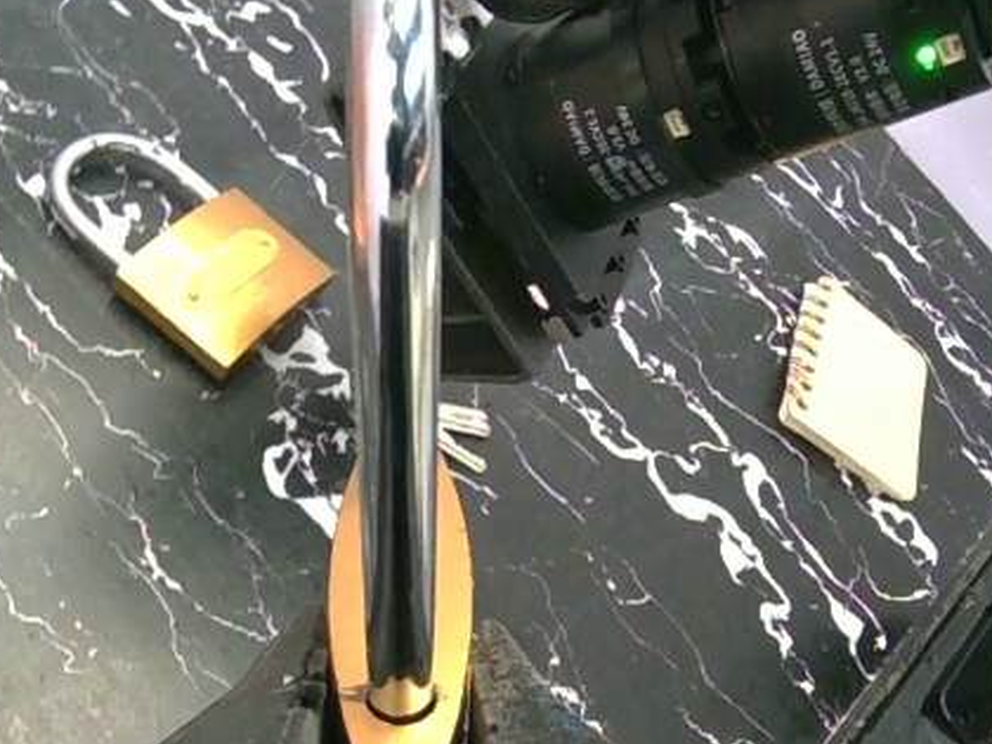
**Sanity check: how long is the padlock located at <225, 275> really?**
0.099m

